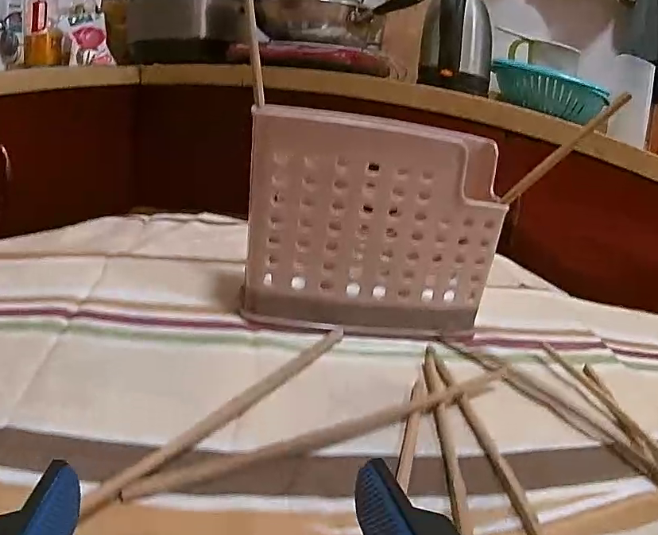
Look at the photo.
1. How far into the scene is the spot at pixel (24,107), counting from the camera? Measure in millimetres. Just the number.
668
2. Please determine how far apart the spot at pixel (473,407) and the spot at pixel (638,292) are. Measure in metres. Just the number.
0.616
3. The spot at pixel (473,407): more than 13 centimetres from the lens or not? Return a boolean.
true
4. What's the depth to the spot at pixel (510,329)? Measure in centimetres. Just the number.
40.1
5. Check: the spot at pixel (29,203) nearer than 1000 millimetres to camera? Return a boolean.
true
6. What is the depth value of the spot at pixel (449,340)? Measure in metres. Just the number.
0.359
